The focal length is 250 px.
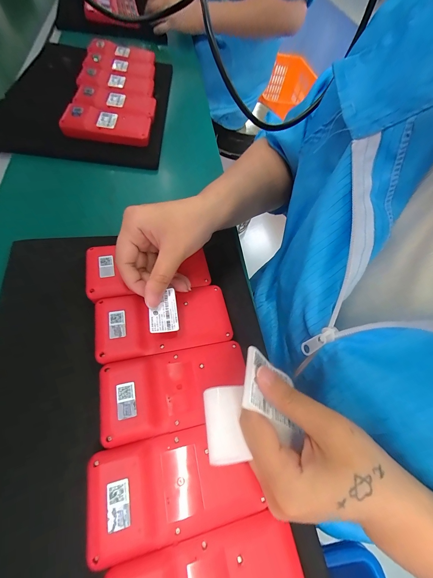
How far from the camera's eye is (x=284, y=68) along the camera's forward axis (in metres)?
1.524

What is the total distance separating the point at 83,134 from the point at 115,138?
0.043 meters

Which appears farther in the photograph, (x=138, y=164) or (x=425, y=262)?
(x=138, y=164)

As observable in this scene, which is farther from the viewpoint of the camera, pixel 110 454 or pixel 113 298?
pixel 113 298

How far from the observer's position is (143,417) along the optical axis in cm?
18.8

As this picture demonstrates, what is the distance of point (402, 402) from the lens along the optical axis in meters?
0.145

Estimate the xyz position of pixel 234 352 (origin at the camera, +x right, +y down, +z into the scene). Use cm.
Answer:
(1.6, 5.9, 23.0)

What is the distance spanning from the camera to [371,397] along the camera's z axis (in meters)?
0.157

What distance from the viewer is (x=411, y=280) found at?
0.526 feet

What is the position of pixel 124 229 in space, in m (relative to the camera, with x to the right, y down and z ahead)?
(-0.075, -0.048, 0.203)

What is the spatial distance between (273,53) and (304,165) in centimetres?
69.5

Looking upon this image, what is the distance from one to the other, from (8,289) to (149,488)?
22.8 centimetres

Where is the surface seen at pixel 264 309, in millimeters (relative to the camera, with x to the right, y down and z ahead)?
(68, 29, 353)

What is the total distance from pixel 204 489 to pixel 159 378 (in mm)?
84

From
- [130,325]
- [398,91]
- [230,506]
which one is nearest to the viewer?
[398,91]

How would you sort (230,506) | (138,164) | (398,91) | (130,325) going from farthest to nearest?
(138,164)
(130,325)
(230,506)
(398,91)

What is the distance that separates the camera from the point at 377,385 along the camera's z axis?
0.156 m

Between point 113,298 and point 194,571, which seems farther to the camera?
point 113,298

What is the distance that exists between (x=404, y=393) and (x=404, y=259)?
0.085m

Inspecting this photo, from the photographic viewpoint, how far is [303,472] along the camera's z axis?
0.131 m

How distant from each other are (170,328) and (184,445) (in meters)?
0.090

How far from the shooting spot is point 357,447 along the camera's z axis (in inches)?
5.49

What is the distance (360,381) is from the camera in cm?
16.3
